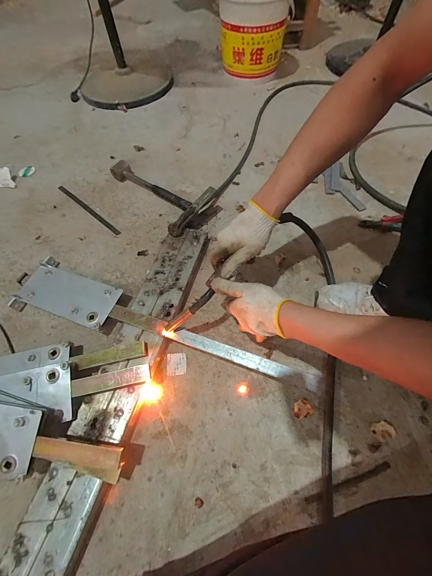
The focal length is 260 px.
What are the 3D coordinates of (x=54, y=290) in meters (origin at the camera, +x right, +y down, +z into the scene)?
(-0.372, 0.006, 0.589)

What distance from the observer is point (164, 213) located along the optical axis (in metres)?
0.739

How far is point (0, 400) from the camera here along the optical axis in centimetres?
43.6

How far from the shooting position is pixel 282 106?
3.246 ft

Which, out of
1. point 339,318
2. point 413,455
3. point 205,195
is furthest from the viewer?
point 205,195

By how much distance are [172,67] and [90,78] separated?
0.357 metres

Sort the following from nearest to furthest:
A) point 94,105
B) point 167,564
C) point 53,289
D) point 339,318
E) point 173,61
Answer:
point 339,318 → point 167,564 → point 53,289 → point 94,105 → point 173,61

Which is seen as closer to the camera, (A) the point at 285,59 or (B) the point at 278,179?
(B) the point at 278,179

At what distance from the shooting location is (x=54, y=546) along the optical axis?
37.9 centimetres

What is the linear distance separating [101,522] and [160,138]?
1037 mm

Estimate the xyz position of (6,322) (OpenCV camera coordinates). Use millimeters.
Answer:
(-484, 79, 589)

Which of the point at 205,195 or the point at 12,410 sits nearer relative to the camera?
the point at 12,410

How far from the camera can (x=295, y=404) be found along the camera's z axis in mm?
487

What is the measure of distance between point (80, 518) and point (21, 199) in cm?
82.4

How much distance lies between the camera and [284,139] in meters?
0.903

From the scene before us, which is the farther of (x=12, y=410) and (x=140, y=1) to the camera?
(x=140, y=1)

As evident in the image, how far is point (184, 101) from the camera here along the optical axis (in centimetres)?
101.4

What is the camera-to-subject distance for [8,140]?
0.903 m

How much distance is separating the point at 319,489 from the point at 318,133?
567 mm

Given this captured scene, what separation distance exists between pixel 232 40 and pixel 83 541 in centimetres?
146.1

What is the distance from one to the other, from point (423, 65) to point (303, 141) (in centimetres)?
15.1

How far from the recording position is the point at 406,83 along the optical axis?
331 mm

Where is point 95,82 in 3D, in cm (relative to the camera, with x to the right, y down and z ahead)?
(-47.1, -80.4, 99.7)
